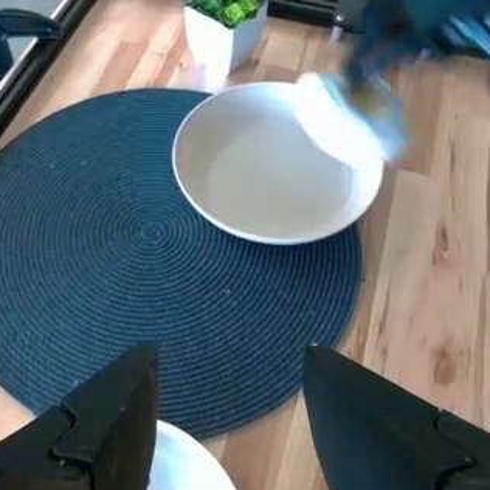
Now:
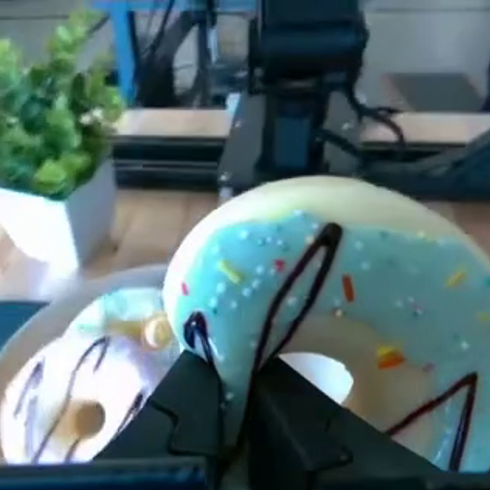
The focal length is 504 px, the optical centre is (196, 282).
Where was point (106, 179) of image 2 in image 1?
[262, 15]
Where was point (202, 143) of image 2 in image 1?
out of view
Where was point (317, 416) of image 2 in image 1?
on the gripper
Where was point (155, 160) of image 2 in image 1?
out of view
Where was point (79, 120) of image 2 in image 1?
out of view
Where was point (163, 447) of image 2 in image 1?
on the gripper
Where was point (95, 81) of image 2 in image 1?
out of view
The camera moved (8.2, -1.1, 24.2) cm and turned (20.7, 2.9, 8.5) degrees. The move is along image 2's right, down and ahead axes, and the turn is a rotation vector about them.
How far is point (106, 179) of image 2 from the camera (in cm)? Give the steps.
Match in image 1: (262, 15)
Lens distortion: small
Corrected for the turn = (262, 15) rotated by (-20.7, -2.9, -8.5) degrees = (207, 214)
Parallax in x = 207 - 106 = 101 px
Pixels from centre = 207 - 196 = 11 px
Depth = (focal length * move right - pixels from centre * move ahead) / parallax = (504 * 8.2 - 11 * 24.2) / 101 = (4132.8 - 266.2) / 101 = 3866.6 / 101 = 38.3 cm
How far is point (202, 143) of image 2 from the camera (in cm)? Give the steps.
Match in image 1: out of view, so can't triangulate
Depth by eye ≈ 51.0 cm
